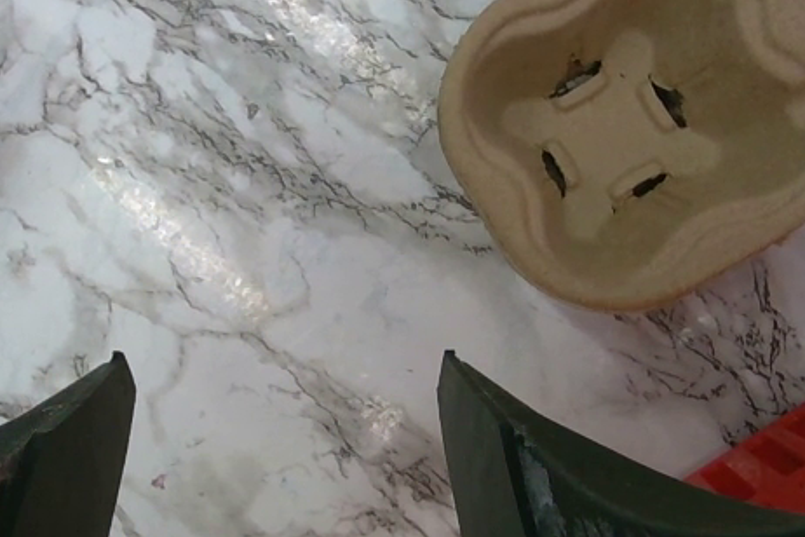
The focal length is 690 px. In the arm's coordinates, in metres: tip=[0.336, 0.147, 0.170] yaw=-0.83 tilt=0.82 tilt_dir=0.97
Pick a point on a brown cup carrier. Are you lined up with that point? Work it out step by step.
Brown cup carrier: pixel (652, 107)
Where the gripper would land if it went straight down: (381, 307)
Offset right in the picture ≈ 0.100 m
Offset up in the picture ≈ 0.075 m
Picture right, in the arm's axes = (cos(yaw), sin(yaw)) = (cos(-0.83), sin(-0.83)) = (0.675, -0.738)
Picture up, in the arm's axes = (-sin(yaw), cos(yaw)) = (0.738, 0.675)
Move = offset right × picture right + offset up × picture up = 0.100 × (0.675, -0.738) + 0.075 × (0.738, 0.675) = (0.123, -0.023) m
Goal = tip + move = (0.336, 0.147) + (0.123, -0.023) = (0.459, 0.124) m
Distance to move = √(0.123² + (-0.023)²) = 0.125 m
Lined up (within 0.02 m)? 0.125 ≥ 0.02, so no
